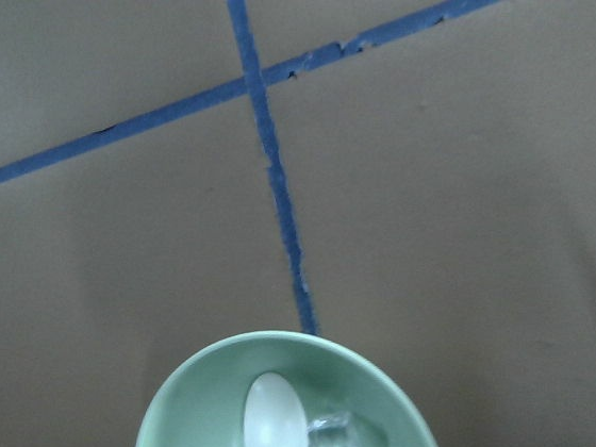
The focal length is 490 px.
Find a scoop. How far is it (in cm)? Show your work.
Pixel: (275, 420)
Edge pixels: (244, 441), (308, 441)
Apparent size = 308 - 244 = 64 px
Actual size ≈ 3.6 cm
Distance from the camera = focal length × actual size / apparent size = 490 × 3.6 / 64 = 27.6 cm
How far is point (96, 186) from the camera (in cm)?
31.5
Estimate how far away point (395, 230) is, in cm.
26.5
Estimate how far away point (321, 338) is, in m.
0.256
